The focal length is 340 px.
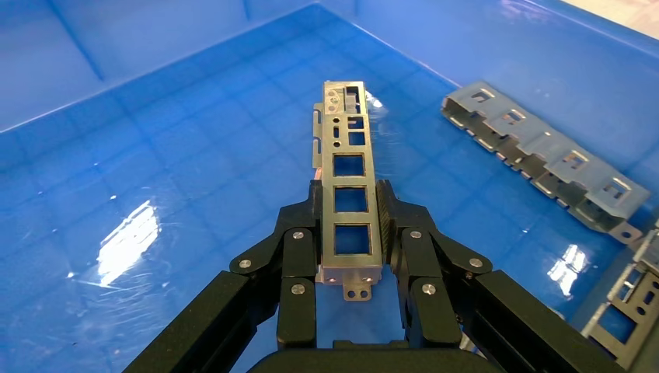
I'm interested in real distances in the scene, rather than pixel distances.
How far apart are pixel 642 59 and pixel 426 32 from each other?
0.13 meters

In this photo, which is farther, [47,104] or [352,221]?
[47,104]

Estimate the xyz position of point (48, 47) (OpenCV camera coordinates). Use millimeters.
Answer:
(-165, -84, 197)

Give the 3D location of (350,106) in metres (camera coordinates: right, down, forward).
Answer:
(0.012, -0.051, 0.204)

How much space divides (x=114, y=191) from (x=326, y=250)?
126 mm

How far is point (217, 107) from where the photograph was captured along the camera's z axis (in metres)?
0.23

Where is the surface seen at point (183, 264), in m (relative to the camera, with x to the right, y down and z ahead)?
(-0.071, 0.036, 0.162)

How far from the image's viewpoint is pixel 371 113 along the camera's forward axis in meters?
0.23

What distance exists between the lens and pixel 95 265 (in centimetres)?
16.1

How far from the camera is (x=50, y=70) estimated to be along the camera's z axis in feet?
0.67

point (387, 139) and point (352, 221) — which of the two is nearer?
point (352, 221)

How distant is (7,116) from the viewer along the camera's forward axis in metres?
0.20

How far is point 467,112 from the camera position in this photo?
0.21 m

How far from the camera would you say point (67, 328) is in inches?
5.69

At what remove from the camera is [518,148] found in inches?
7.43

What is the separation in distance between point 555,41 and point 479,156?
0.236 ft

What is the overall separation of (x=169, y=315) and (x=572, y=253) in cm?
19.5

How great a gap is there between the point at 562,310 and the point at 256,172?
167mm

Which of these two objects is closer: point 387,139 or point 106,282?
point 106,282

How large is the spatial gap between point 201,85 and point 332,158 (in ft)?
0.40

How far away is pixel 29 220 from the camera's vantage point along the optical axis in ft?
0.57
